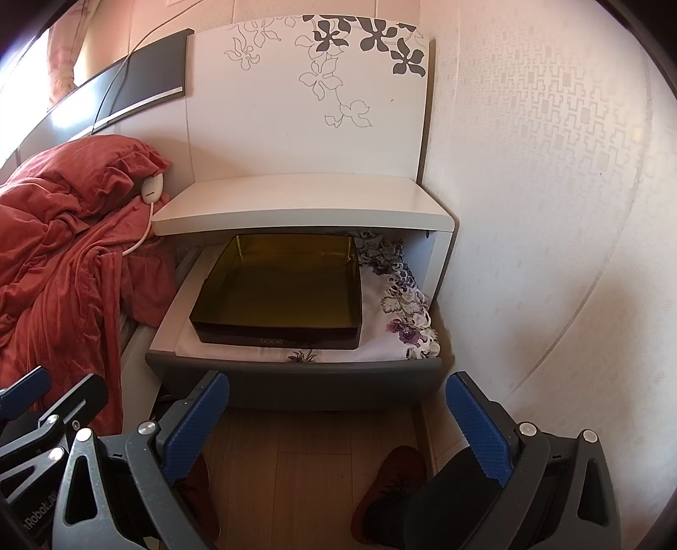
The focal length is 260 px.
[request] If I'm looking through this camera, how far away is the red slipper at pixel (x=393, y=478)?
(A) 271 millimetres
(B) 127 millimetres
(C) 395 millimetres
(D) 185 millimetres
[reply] (C) 395 millimetres
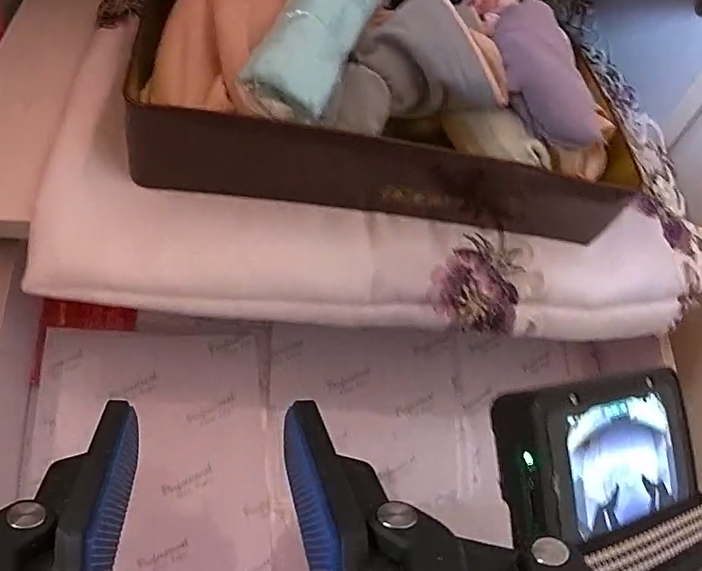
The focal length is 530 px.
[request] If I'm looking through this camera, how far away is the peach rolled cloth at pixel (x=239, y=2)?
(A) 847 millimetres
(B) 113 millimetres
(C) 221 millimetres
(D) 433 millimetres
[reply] (C) 221 millimetres
